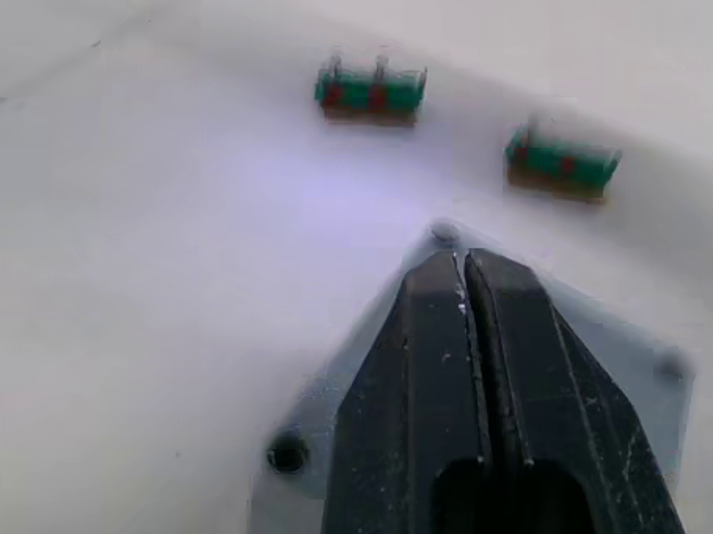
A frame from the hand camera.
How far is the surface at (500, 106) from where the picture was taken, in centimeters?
32.0 centimeters

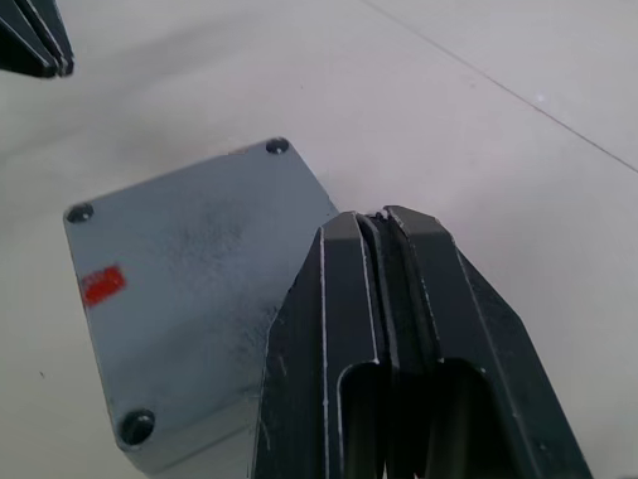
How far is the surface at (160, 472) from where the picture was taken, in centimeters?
10.2 centimeters

